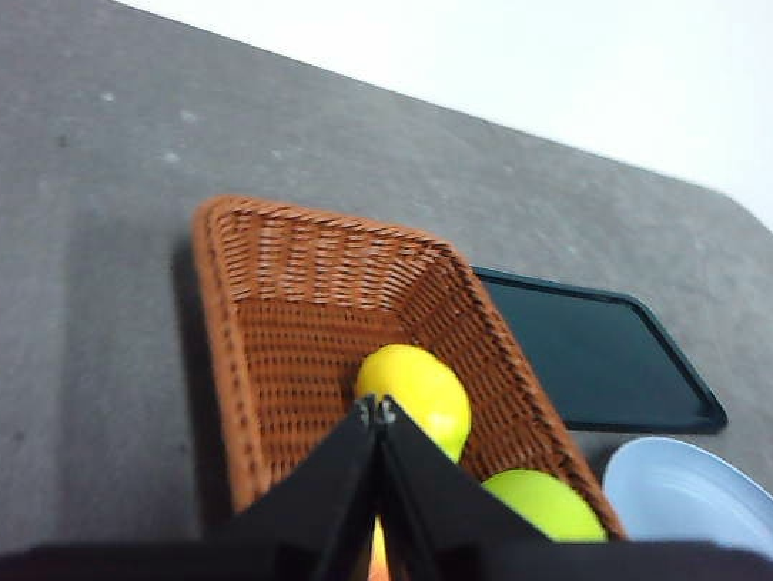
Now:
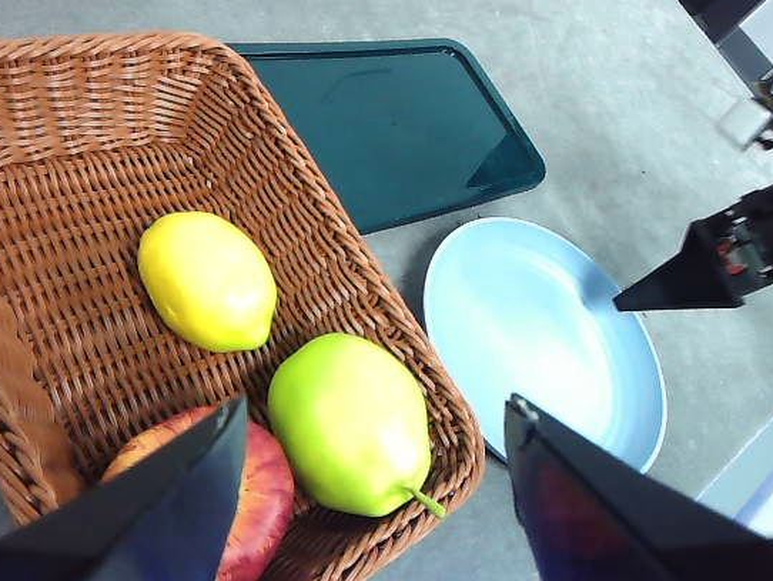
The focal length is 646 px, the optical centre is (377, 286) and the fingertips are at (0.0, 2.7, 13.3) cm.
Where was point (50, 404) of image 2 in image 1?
[266, 473]
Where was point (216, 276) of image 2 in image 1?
[425, 393]
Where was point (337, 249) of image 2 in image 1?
[526, 409]
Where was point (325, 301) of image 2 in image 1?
[509, 458]
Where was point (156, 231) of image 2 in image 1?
[377, 355]
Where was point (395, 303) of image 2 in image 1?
[580, 465]
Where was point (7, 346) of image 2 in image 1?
[255, 408]
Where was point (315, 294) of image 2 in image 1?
[500, 450]
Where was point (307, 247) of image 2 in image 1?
[497, 406]
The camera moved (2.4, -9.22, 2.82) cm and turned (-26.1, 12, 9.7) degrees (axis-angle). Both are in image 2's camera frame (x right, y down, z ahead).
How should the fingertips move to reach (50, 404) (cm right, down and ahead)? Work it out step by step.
Same point in image 1: (266, 473)
Lens distortion: small
Without the rotation = (266, 473) rotated by (26.1, -12, -9.7) degrees = (133, 203)
Shift in y = 203 - 404 = -201 px
Pixels from centre = 203 - 286 = -83 px
Depth = (focal length * move down - pixels from centre * move ahead) / shift = (646 * (-9.22) - (-83) * 2.82) / (-201) = (-5956.12 - (-234.06)) / (-201) = -5722.06 / (-201) = 28.5 cm
Right of the camera = (x - centre x) * depth / focal length = (50 - 377) * 28.5 / 646 = -14.4 cm
Down from the camera = (y - centre y) * depth / focal length = (404 - 286) * 28.5 / 646 = 5.2 cm
From the fingertips = (right, down, depth) - fingertips = (-14.4, 5.2, 28.5) - (0.0, 2.7, 13.3) = (-14.4, 2.5, 15.2) cm
Is that point where the fingertips would close? no
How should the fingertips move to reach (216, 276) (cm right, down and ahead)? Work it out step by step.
Same point in image 1: (425, 393)
Lens distortion: small
Without the rotation = (425, 393) rotated by (26.1, -12, -9.7) degrees = (279, 94)
Shift in y = 94 - 276 = -182 px
Pixels from centre = 94 - 286 = -192 px
Depth = (focal length * move down - pixels from centre * move ahead) / shift = (646 * (-9.22) - (-192) * 2.82) / (-182) = (-5956.12 - (-541.44)) / (-182) = -5414.68 / (-182) = 29.8 cm
Right of the camera = (x - centre x) * depth / focal length = (216 - 377) * 29.8 / 646 = -7.4 cm
Down from the camera = (y - centre y) * depth / focal length = (276 - 286) * 29.8 / 646 = -0.5 cm
From the fingertips = (right, down, depth) - fingertips = (-7.4, -0.5, 29.8) - (0.0, 2.7, 13.3) = (-7.4, -3.2, 16.5) cm
Is that point where the fingertips would close? no
